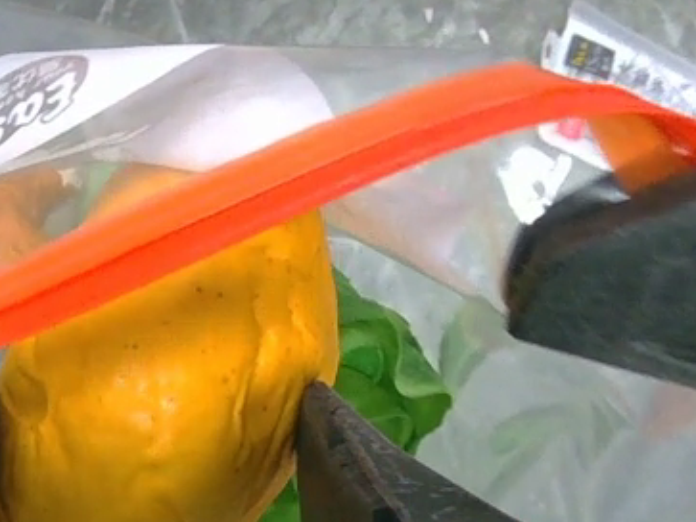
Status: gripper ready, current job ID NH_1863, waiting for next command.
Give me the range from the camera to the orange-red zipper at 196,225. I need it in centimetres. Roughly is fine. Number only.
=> 10
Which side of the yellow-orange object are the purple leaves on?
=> The right side, but the leaves are green, not purple.
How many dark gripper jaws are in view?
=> There are two dark gripper jaws in view.
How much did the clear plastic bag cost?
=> Can't tell from the photo.
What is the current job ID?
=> NH_1863
